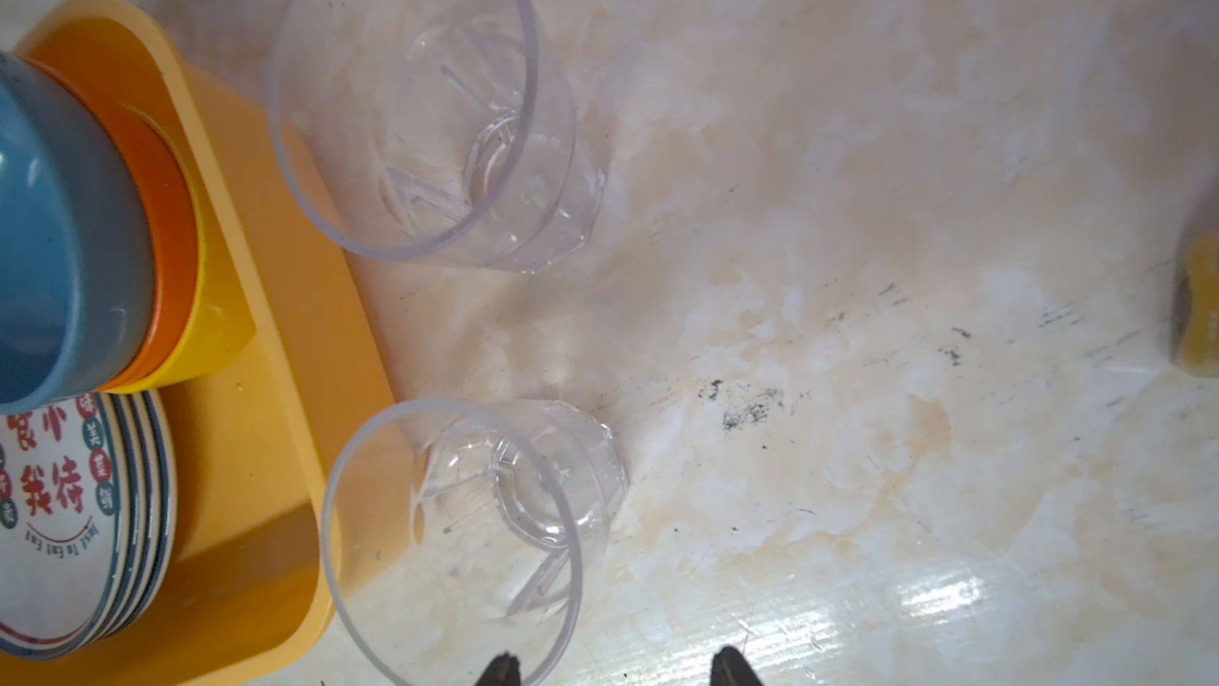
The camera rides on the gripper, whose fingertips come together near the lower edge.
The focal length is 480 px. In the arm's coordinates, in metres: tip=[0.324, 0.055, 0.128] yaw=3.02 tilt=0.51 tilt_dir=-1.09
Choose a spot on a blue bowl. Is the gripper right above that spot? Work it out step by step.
Blue bowl: pixel (49, 240)
Going straight down, the gripper lands at: (691, 513)
Error right in the picture ≈ -0.186 m
Error up in the picture ≈ 0.096 m
Picture right, in the arm's axes = (cos(yaw), sin(yaw)) = (cos(3.02), sin(3.02)) = (-0.993, 0.121)
Picture up, in the arm's axes = (-sin(yaw), cos(yaw)) = (-0.121, -0.993)
Move = error right * picture right + error up * picture up = -0.186 * (-0.993, 0.121) + 0.096 * (-0.121, -0.993) = (0.173, -0.118) m
Target = tip + move = (0.324, 0.055) + (0.173, -0.118) = (0.497, -0.063) m
Length of the move = sqrt(0.173^2 + (-0.118)^2) = 0.209 m
Lined up (within 0.02 m)? 0.209 >= 0.02, so no
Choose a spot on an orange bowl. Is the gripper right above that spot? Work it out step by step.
Orange bowl: pixel (149, 160)
Going straight down, the gripper lands at: (691, 513)
Error right in the picture ≈ -0.181 m
Error up in the picture ≈ 0.128 m
Picture right, in the arm's axes = (cos(yaw), sin(yaw)) = (cos(3.02), sin(3.02)) = (-0.993, 0.121)
Picture up, in the arm's axes = (-sin(yaw), cos(yaw)) = (-0.121, -0.993)
Move = error right * picture right + error up * picture up = -0.181 * (-0.993, 0.121) + 0.128 * (-0.121, -0.993) = (0.164, -0.149) m
Target = tip + move = (0.324, 0.055) + (0.164, -0.149) = (0.488, -0.094) m
Length of the move = sqrt(0.164^2 + (-0.149)^2) = 0.222 m
Lined up (within 0.02 m)? 0.222 >= 0.02, so no
